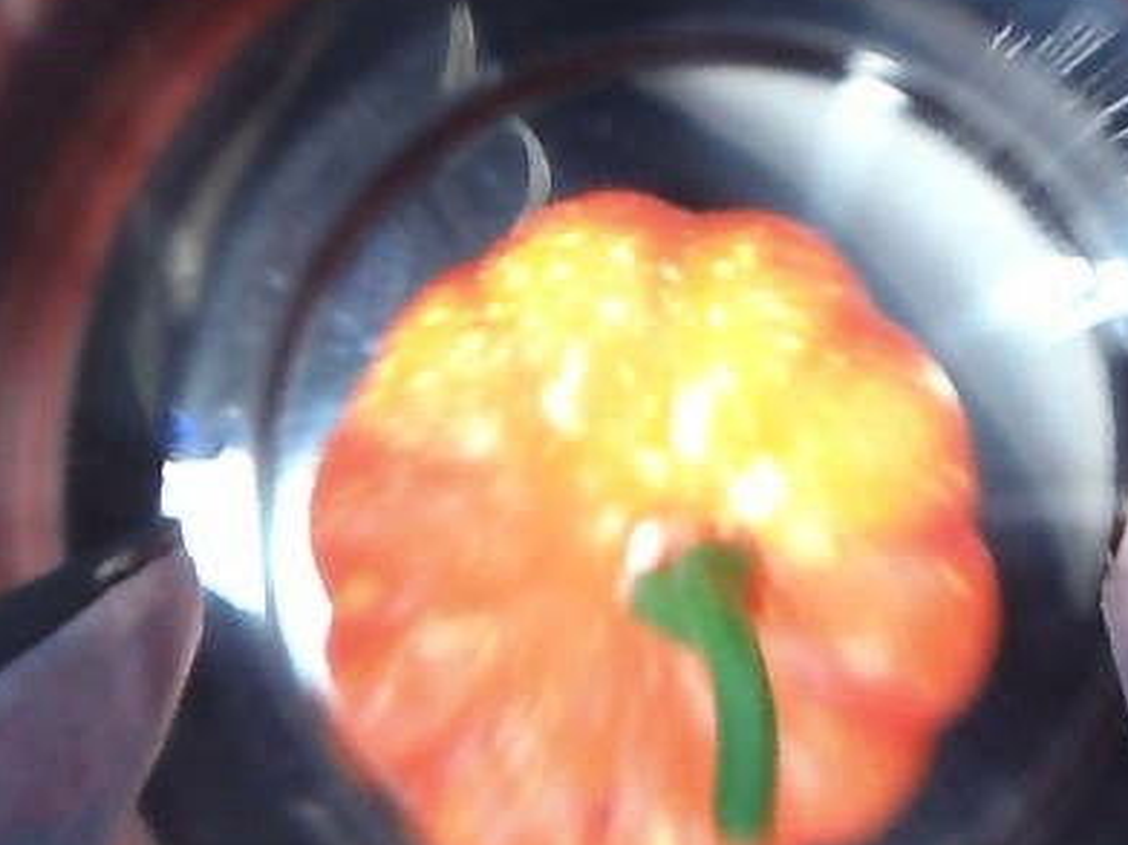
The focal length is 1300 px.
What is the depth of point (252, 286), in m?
0.19
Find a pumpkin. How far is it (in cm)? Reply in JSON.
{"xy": [650, 549], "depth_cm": 12.3}
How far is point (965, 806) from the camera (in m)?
0.18
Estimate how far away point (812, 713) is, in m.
0.12
